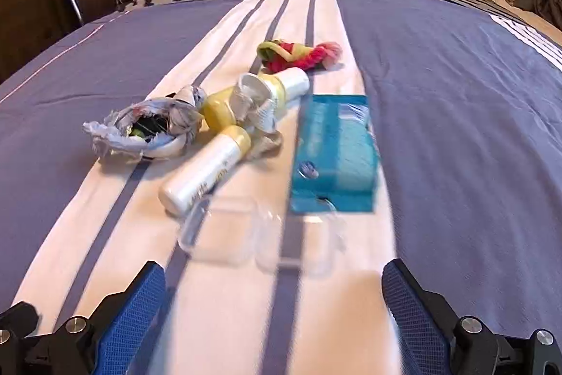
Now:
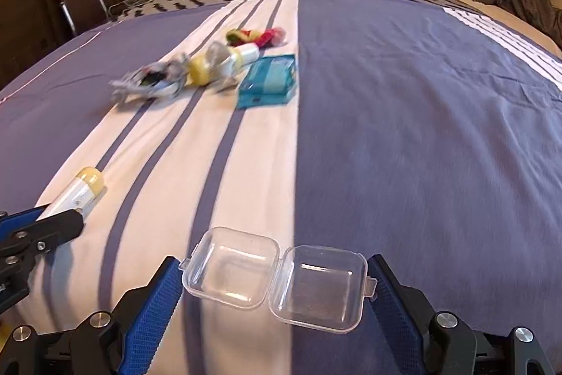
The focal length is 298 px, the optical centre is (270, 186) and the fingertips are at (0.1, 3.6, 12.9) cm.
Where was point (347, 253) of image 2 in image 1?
out of view
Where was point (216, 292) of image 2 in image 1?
out of view
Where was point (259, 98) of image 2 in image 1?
[329, 198]
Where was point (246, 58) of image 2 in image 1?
[290, 92]
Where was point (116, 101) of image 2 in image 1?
[99, 154]
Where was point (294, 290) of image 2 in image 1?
out of view
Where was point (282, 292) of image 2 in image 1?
out of view
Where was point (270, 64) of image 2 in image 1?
[339, 121]
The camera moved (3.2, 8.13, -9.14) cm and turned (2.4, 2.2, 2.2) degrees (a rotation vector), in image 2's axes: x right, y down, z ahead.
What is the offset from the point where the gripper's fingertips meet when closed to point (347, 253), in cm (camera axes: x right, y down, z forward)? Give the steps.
Match in image 1: out of view, so can't triangulate
Depth by eye: about 12.2 cm
Right of the camera: about 3.3 cm
Down from the camera: about 2.9 cm
From the fingertips = (right, down, depth) - fingertips = (3.3, 2.9, 12.2) - (0.1, 3.6, 12.9) = (3.2, -0.7, -0.7) cm
Between the fingers? maybe
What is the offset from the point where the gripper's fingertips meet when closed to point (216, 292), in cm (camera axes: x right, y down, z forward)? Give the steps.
Match in image 1: out of view, so can't triangulate
Depth by eye: about 11.3 cm
Right of the camera: about -2.2 cm
Down from the camera: about 4.3 cm
From the fingertips = (right, down, depth) - fingertips = (-2.2, 4.3, 11.3) - (0.1, 3.6, 12.9) = (-2.3, 0.7, -1.6) cm
Between the fingers? maybe
